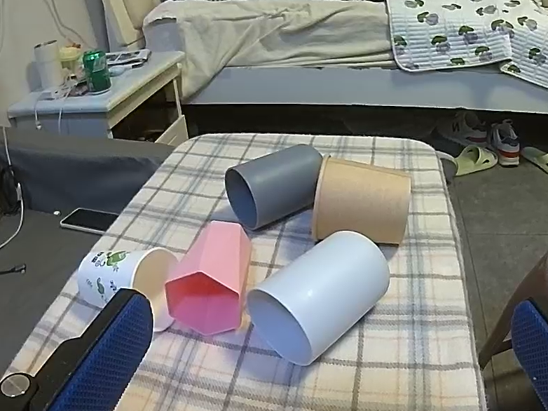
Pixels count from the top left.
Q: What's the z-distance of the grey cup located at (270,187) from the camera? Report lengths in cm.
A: 44.4 cm.
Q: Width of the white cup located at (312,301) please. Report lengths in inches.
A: 2.6 in.
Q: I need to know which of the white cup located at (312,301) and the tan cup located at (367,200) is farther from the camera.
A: The tan cup.
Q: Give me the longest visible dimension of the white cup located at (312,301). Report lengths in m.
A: 0.116 m.
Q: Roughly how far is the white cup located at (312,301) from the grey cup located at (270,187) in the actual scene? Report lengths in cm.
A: 17.6 cm.
